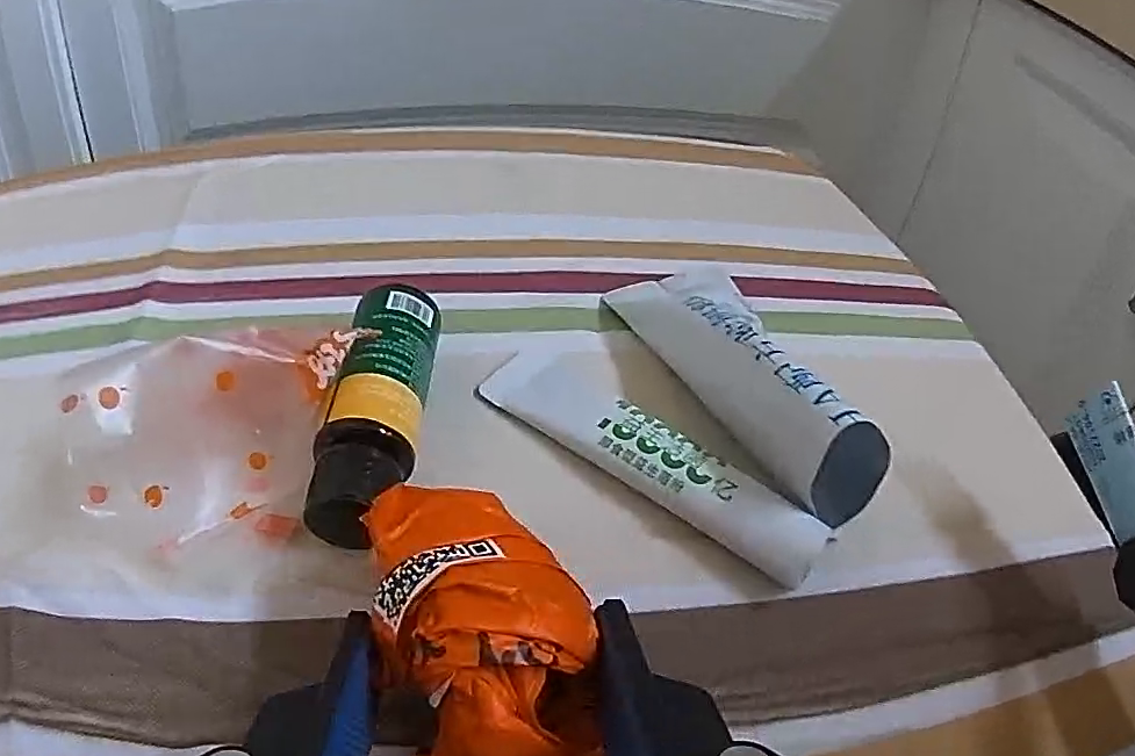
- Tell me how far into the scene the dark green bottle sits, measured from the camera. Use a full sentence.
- From the viewpoint of this photo, the dark green bottle is 155 mm away.
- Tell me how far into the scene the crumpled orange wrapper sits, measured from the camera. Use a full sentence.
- From the viewpoint of this photo, the crumpled orange wrapper is 102 mm away.
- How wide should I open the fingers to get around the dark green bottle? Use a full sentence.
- A grasp on the dark green bottle requires a jaw opening of about 23 mm.
